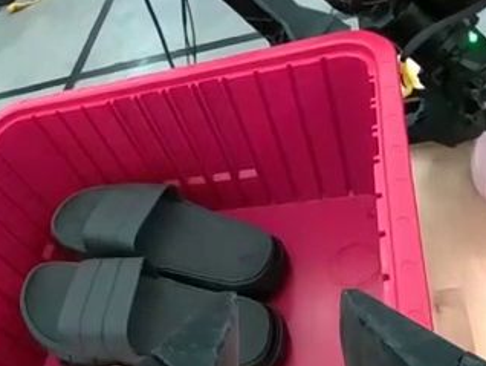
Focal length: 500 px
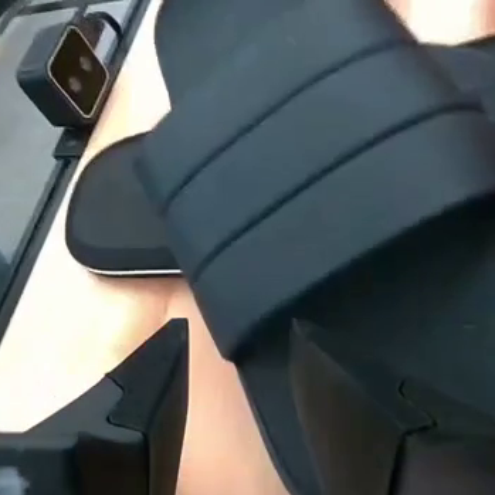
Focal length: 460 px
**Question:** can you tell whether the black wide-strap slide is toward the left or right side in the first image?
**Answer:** left

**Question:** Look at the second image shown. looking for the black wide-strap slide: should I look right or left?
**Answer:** right

